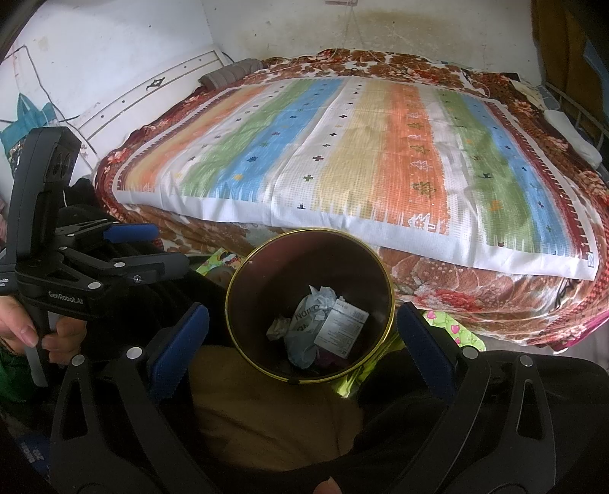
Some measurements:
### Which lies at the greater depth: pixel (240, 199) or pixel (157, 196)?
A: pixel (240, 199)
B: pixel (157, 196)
B: pixel (157, 196)

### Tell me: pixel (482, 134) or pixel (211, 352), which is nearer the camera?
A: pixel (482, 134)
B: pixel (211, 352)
B: pixel (211, 352)

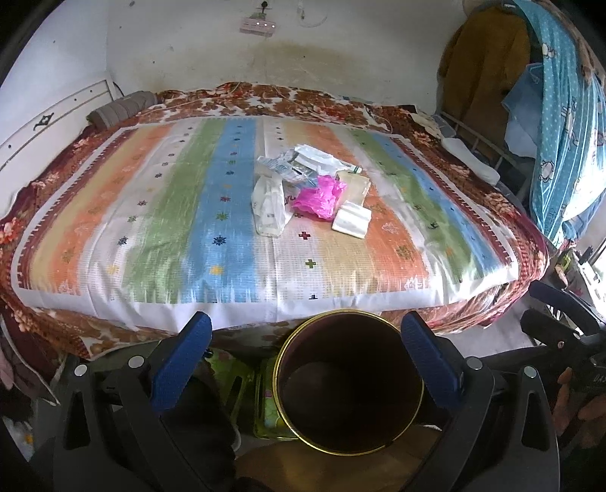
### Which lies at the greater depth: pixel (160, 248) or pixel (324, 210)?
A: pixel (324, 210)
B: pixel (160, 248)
A: pixel (324, 210)

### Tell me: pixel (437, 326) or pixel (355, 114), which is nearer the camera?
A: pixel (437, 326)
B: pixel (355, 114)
A: pixel (437, 326)

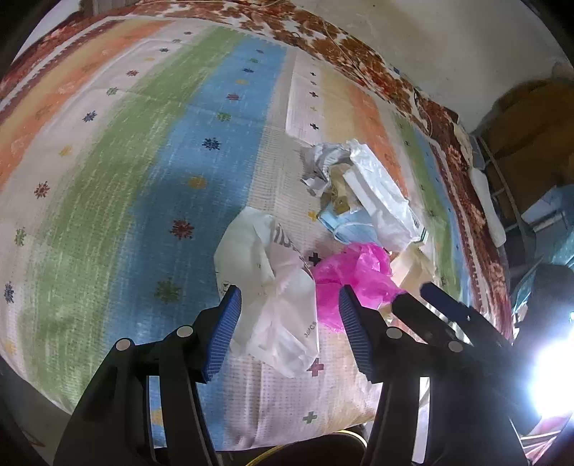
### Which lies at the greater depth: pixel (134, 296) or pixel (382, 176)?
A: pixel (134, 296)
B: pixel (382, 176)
B: pixel (382, 176)

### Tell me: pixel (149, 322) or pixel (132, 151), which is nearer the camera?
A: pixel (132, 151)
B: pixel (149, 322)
B: pixel (149, 322)

